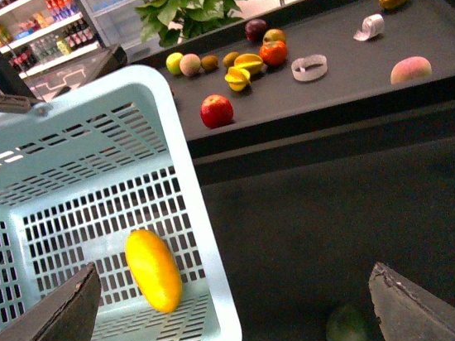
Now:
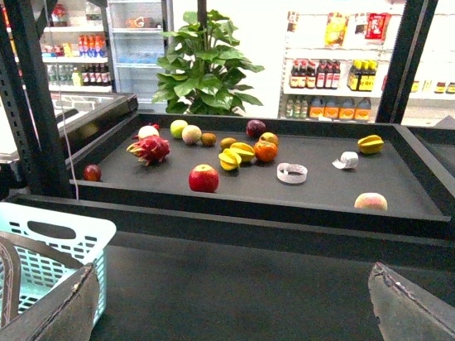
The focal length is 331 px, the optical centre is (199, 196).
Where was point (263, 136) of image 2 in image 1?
[266, 37]
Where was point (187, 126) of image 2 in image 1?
[182, 57]
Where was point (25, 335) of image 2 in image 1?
on the gripper
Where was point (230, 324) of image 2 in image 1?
[287, 258]
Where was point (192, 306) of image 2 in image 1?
[244, 252]
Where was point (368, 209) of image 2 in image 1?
[408, 81]
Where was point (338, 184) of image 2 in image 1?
[367, 60]
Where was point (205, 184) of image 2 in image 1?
[219, 117]
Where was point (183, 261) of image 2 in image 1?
[222, 207]
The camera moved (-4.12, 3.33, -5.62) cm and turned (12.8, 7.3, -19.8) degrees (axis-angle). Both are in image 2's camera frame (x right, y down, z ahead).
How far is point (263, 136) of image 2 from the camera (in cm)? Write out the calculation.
In image 1: (266, 37)
Lens distortion: small
With the camera's turn undone = (266, 37) rotated by (-12.8, -7.3, 19.8) degrees = (254, 143)
Parallax in x = 254 - 263 = -9 px, too small to triangulate
Depth ~ 127.2 cm
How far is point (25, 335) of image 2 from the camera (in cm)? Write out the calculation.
In image 1: it moves with the camera, so can't triangulate
Depth ~ 6.9 cm
